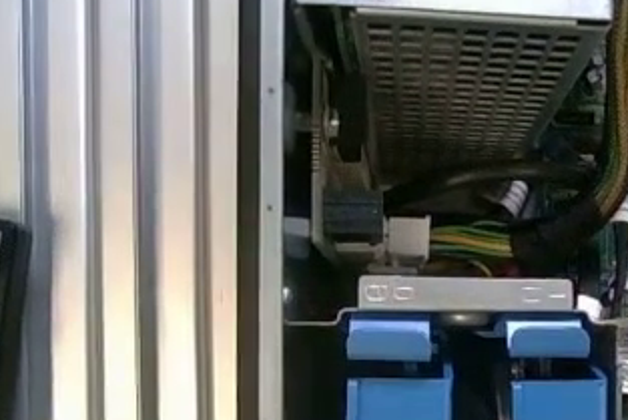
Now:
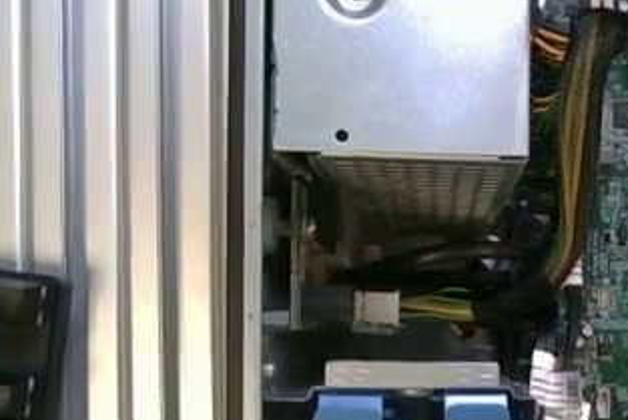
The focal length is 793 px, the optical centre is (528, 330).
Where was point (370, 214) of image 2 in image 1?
[387, 140]
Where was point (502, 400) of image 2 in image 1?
[577, 325]
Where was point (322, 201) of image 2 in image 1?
[345, 95]
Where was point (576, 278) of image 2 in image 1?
[625, 214]
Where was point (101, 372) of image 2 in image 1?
[66, 335]
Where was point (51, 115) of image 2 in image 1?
[8, 38]
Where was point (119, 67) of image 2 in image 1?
out of view
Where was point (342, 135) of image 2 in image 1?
out of view
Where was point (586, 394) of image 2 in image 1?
hidden
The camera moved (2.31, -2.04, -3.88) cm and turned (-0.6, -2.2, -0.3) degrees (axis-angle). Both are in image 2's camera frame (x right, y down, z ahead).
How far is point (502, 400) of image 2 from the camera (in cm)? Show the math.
Match in image 1: (577, 325)
Lens distortion: small
Corrected for the turn = (577, 325) rotated by (0.6, 2.2, 0.3) degrees = (608, 317)
Parallax in x = 608 - 502 = 106 px
Pixels from centre = 608 - 528 = 80 px
Depth = (focal length × move right - pixels from centre × move ahead) / parallax = (793 × 2.31 - 80 × (-3.88)) / 106 = (1831.83 - (-310.4)) / 106 = 2142.23 / 106 = 20.2 cm
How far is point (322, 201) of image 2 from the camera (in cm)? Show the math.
Match in image 1: (345, 95)
Lens distortion: small
Corrected for the turn = (345, 95) rotated by (0.6, 2.2, 0.3) degrees = (378, 87)
Parallax in y = 87 - 201 = -114 px
Pixels from centre = 87 - 330 = -243 px
Depth = (focal length × move down - pixels from centre × move ahead) / parallax = (793 × (-2.04) - (-243) × (-3.88)) / (-114) = (-1617.72 - 942.84) / (-114) = -2560.56 / (-114) = 22.5 cm
